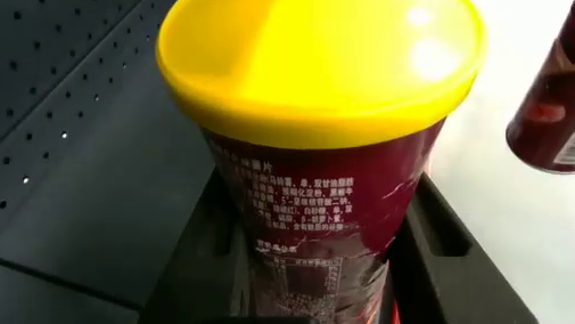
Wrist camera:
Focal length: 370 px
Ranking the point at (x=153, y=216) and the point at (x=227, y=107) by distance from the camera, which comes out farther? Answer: point at (x=153, y=216)
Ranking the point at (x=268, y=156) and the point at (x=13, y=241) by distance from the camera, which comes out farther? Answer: point at (x=13, y=241)
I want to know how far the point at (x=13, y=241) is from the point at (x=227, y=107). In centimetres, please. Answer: 30.8
